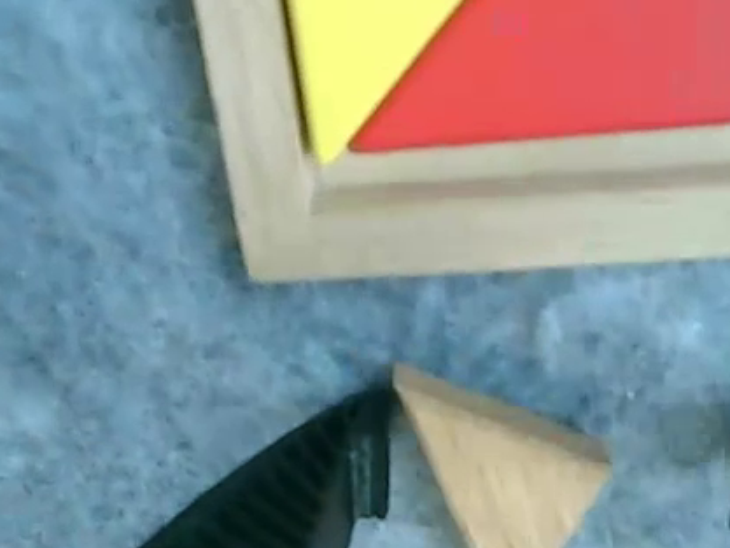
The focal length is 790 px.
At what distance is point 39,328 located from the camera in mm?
118

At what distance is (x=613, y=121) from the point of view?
8.8 cm

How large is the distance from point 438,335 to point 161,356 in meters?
0.040

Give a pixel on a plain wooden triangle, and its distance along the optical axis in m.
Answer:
(503, 484), 0.111 m

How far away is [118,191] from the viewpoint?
0.354 feet

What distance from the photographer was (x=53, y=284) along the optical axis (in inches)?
4.52

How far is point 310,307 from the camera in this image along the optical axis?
112mm

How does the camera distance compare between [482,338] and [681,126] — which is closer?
[681,126]

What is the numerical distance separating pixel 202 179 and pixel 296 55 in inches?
0.94

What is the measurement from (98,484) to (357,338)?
4.9cm

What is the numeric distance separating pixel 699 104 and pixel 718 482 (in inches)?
2.46

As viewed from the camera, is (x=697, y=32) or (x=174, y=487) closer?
(x=697, y=32)

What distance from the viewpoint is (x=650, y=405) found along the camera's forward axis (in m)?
0.113

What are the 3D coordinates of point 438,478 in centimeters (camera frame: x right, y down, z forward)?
(1.1, 2.9, 11.3)

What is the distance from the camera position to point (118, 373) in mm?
120

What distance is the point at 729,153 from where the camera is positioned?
3.57 inches

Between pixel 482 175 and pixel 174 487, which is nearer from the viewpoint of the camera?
pixel 482 175

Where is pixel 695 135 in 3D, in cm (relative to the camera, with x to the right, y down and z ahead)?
(3.9, -1.6, 9.0)
